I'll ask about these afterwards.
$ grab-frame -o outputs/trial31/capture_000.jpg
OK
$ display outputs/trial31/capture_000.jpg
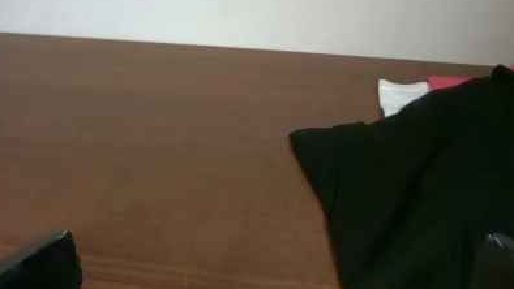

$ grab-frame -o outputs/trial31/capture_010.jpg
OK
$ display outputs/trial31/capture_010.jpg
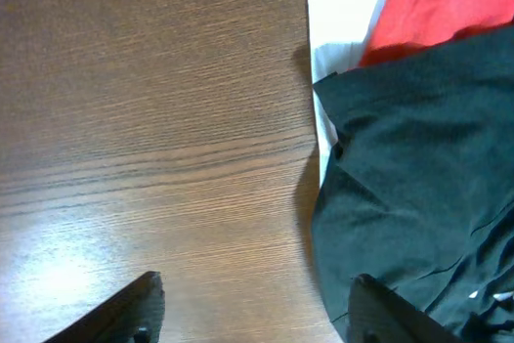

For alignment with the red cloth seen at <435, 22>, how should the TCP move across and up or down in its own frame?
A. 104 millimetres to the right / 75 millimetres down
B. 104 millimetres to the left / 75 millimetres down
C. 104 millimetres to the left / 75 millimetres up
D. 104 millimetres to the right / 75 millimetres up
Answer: D
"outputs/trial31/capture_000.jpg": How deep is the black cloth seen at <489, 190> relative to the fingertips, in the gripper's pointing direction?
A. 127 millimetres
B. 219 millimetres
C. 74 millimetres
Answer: B
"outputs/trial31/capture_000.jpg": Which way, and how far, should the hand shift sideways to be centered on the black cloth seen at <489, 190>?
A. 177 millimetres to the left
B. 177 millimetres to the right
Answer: B
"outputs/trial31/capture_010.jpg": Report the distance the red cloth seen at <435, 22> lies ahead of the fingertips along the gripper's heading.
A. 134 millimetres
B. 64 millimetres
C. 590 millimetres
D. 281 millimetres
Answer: A
